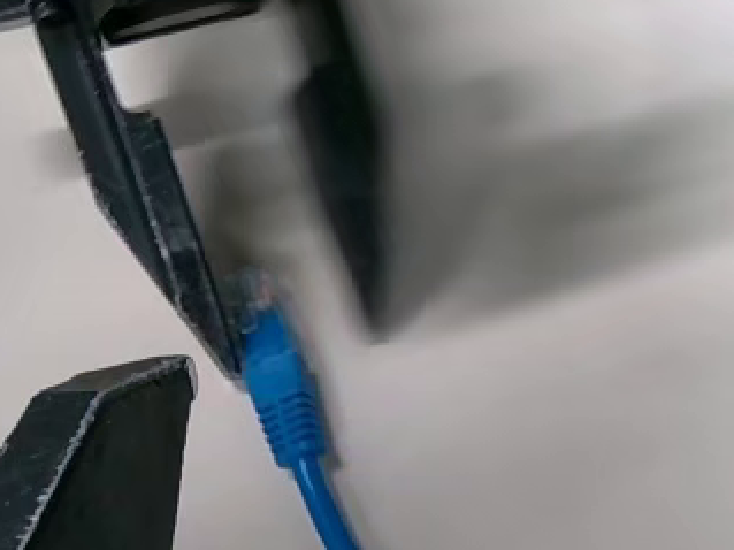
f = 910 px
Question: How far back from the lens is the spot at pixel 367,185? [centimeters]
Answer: Estimated at 17.7 cm.

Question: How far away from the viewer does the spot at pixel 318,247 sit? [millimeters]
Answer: 180 mm, roughly.

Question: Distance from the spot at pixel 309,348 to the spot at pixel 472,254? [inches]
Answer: Looks like 1.5 in.

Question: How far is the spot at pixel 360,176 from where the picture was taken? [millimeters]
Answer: Approximately 177 mm.

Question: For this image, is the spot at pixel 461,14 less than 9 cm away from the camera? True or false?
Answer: false

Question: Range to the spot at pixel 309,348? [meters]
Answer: The depth is 0.168 m.

